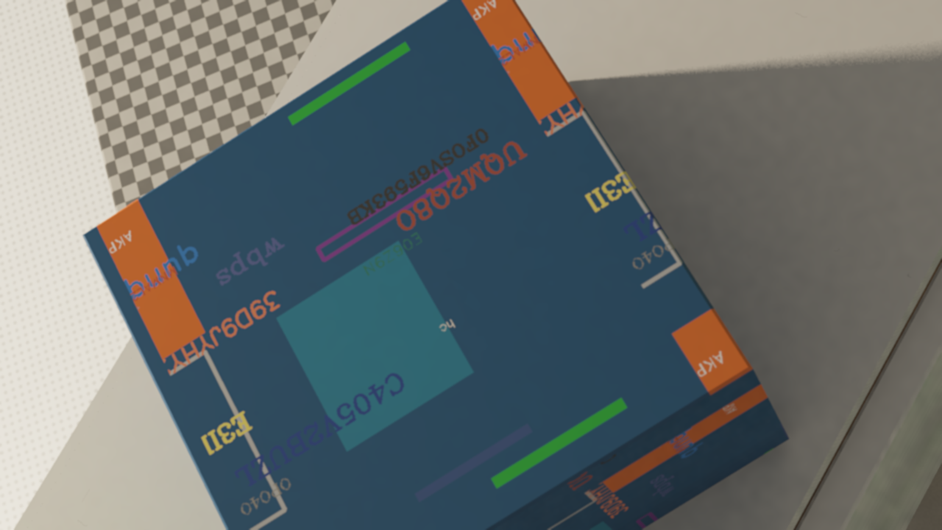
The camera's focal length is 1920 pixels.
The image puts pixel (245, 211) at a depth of 20.3 inches.
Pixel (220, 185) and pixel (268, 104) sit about 27.2 inches from each other.
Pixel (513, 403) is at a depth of 18.9 inches.
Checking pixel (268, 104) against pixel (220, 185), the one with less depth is pixel (220, 185).
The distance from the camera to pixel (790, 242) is 21.9 inches.
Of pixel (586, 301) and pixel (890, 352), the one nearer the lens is pixel (586, 301).
